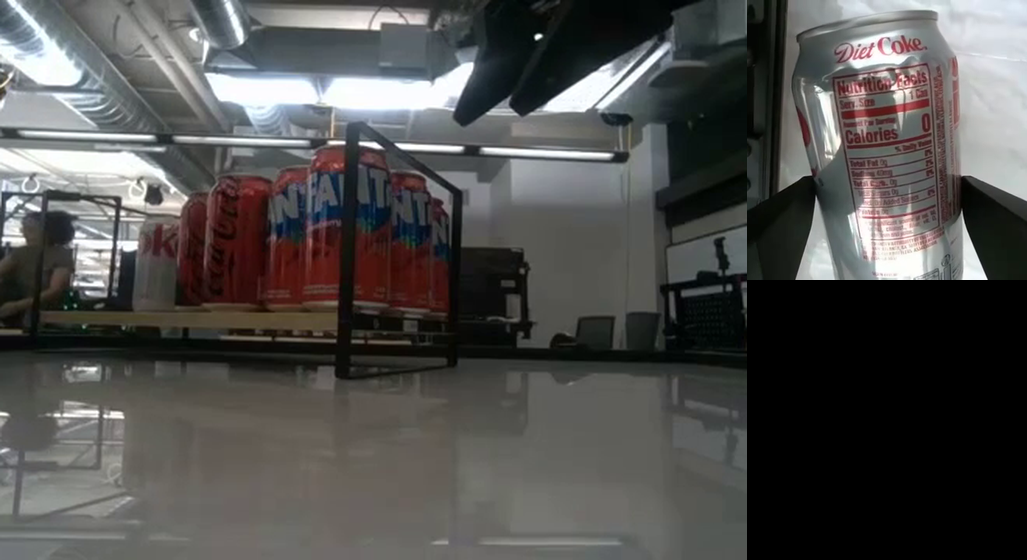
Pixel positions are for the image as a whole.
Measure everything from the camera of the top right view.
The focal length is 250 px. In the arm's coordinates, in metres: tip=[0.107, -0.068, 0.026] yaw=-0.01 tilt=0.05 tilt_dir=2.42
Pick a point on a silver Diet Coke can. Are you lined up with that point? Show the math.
Silver Diet Coke can: at (881, 148)
Where the gripper would land: (883, 186)
Offset right in the image ≈ -0.002 m
Offset up in the image ≈ 0.026 m
Image right, in the arm's axes = (cos(yaw), sin(yaw)) = (cos(-0.01), sin(-0.01)) = (1.000, -0.010)
Image up, in the arm's axes = (-sin(yaw), cos(yaw)) = (0.010, 1.000)
Move = offset right × image right + offset up × image up = -0.002 × (1.000, -0.010) + 0.026 × (0.010, 1.000) = (-0.002, 0.026) m
Goal = tip + move = (0.107, -0.068) + (-0.002, 0.026) = (0.105, -0.042) m
Length of the move = √((-0.002)² + 0.026²) = 0.026 m
Lined up (within 0.02 m)? 0.026 ≥ 0.02, so no
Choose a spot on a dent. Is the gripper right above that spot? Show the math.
Dent: at (812, 135)
Where the gripper would land: (883, 186)
Offset right in the image ≈ -0.025 m
Offset up in the image ≈ 0.028 m
Image right, in the arm's axes = (cos(yaw), sin(yaw)) = (cos(-0.01), sin(-0.01)) = (1.000, -0.010)
Image up, in the arm's axes = (-sin(yaw), cos(yaw)) = (0.010, 1.000)
Move = offset right × image right + offset up × image up = -0.025 × (1.000, -0.010) + 0.028 × (0.010, 1.000) = (-0.025, 0.028) m
Goal = tip + move = (0.107, -0.068) + (-0.025, 0.028) = (0.082, -0.040) m
Length of the move = √((-0.025)² + 0.028²) = 0.038 m
Lined up (within 0.02 m)? 0.038 ≥ 0.02, so no
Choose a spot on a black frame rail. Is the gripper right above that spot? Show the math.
Black frame rail: at (752, 117)
Where the gripper would land: (883, 186)
Offset right in the image ≈ -0.064 m
Offset up in the image ≈ 0.025 m
Image right, in the arm's axes = (cos(yaw), sin(yaw)) = (cos(-0.01), sin(-0.01)) = (1.000, -0.010)
Image up, in the arm's axes = (-sin(yaw), cos(yaw)) = (0.010, 1.000)
Move = offset right × image right + offset up × image up = -0.064 × (1.000, -0.010) + 0.025 × (0.010, 1.000) = (-0.064, 0.026) m
Goal = tip + move = (0.107, -0.068) + (-0.064, 0.026) = (0.043, -0.042) m
Length of the move = √((-0.064)² + 0.026²) = 0.069 m
Lined up (within 0.02 m)? 0.069 ≥ 0.02, so no
